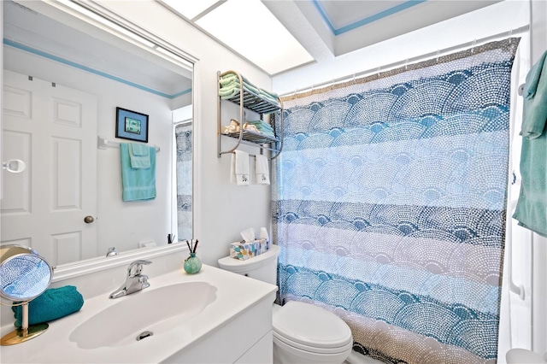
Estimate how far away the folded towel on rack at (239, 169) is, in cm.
145.9
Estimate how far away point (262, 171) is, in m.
1.666
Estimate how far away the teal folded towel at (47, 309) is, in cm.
72.4
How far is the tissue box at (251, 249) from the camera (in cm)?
147.0
